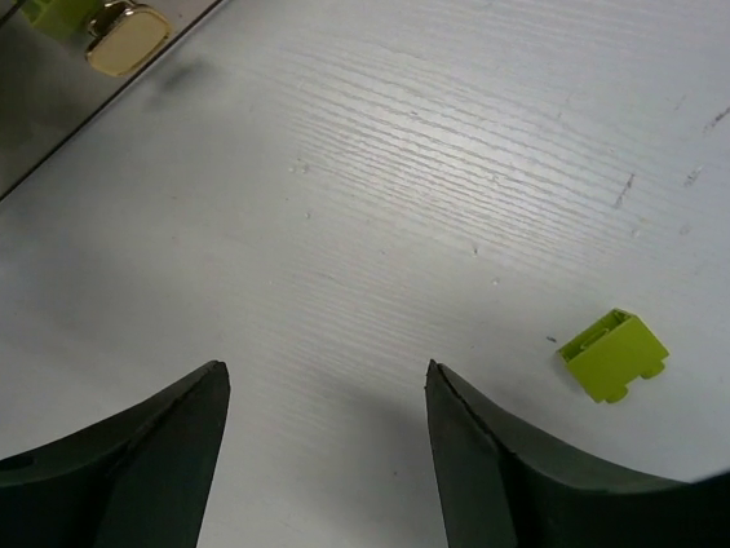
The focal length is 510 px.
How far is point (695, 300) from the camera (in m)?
0.21
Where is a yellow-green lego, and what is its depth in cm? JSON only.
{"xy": [615, 352], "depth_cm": 18.8}
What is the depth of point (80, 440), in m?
0.09
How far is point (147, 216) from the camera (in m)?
0.27
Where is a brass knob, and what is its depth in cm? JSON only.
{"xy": [131, 31], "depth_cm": 21.3}
